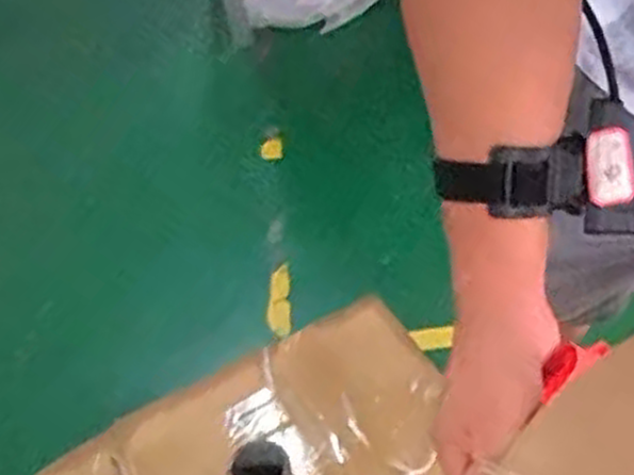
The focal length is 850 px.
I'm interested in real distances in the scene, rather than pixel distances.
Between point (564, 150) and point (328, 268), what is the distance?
1007 mm

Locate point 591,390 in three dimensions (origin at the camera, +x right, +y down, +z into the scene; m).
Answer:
(0.132, 0.073, 0.395)

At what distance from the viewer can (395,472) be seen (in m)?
0.84

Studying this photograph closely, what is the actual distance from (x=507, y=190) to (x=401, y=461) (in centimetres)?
49.9

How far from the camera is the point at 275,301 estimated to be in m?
1.40

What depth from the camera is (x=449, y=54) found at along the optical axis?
0.43m

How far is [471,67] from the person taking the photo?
16.90 inches

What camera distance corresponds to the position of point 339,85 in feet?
5.65

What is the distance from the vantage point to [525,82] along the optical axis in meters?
0.43

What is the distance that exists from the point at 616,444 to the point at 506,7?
0.22m

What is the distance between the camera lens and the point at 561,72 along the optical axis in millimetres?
428

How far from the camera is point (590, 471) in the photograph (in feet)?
1.26

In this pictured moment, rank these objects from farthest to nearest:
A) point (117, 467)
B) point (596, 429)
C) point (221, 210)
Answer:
1. point (221, 210)
2. point (117, 467)
3. point (596, 429)

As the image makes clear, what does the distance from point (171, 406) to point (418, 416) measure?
0.879ft

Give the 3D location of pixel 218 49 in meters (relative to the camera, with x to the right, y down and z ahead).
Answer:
(-0.199, -0.386, 1.802)

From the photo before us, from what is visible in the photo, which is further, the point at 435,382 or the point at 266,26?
the point at 266,26

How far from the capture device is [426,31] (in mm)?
430

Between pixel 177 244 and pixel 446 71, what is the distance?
149.0 cm

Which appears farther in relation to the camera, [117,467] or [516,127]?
[117,467]

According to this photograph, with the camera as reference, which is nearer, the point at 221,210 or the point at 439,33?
the point at 439,33

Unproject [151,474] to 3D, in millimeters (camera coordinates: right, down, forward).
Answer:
(-169, 243, 877)

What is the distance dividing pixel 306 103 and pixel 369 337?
845 millimetres

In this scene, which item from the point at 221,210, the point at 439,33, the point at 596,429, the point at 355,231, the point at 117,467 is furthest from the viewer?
the point at 221,210
